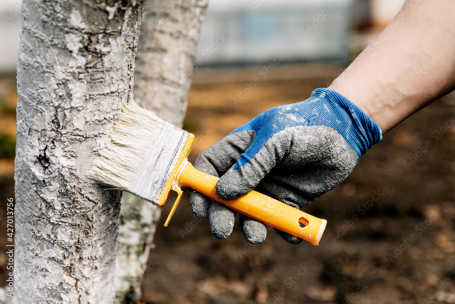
Q1. How far off is the blue knit glove cuff from whoever took this picture, in inches? Just the number.
A1. 20.6

Q2. how about the paint brush, is it farther than 40 inches from the camera
Reply YES or NO.
A2. NO

Q3. Range to the work glove, in inches? Just the number.
A3. 20.0

Q4. What's the as-the-crow-flies distance from the work glove @ 284,158 to the yellow brush handle @ 259,207, in inches? Just the number.
A4. 2.3

Q5. What depth does the camera see the white brush bristle at, in inches? Just the number.
A5. 18.0

